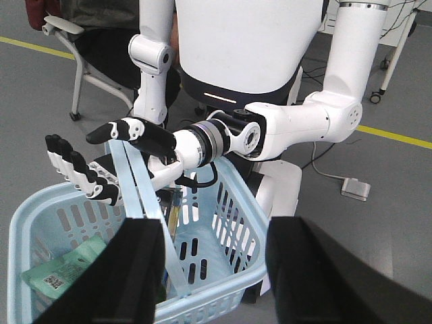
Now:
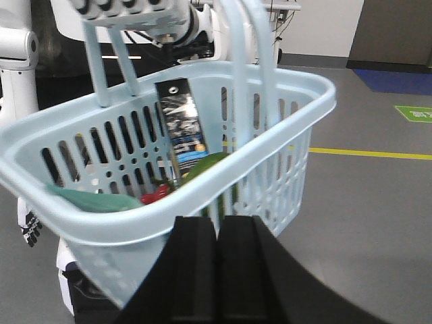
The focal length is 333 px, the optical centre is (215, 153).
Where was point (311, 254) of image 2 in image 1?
[380, 260]
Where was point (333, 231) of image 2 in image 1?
[410, 242]
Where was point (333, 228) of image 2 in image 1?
[412, 238]
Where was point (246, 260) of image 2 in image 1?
on the gripper
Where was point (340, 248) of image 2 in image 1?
[413, 261]
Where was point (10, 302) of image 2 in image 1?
hidden
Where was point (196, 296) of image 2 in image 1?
on the gripper
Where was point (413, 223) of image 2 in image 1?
out of view
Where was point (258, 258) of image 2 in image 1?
on the gripper
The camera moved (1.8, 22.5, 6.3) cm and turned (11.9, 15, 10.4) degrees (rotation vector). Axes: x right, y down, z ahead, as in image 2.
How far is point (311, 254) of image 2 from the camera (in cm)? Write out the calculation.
Match in image 1: (380, 260)
Lens distortion: small
With the camera's turn undone = (380, 260) rotated by (-11.9, -15, -10.4) degrees = (312, 303)
Disparity in y = 303 - 254 = 49 px
Pixels from centre = 303 - 153 = 150 px
Depth = (focal length * move down - pixels from centre * move ahead) / disparity = (333 * 22.5 - 150 * 6.3) / 49 = (7492.5 - 945) / 49 = 6547.5 / 49 = 133.6 cm
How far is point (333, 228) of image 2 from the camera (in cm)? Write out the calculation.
Match in image 1: (412, 238)
Lens distortion: small
With the camera's turn undone = (412, 238) rotated by (-11.9, -15, -10.4) degrees = (333, 273)
Disparity in y = 273 - 228 = 45 px
Pixels from centre = 273 - 153 = 120 px
Depth = (focal length * move down - pixels from centre * move ahead) / disparity = (333 * 22.5 - 120 * 6.3) / 45 = (7492.5 - 756) / 45 = 6736.5 / 45 = 149.7 cm
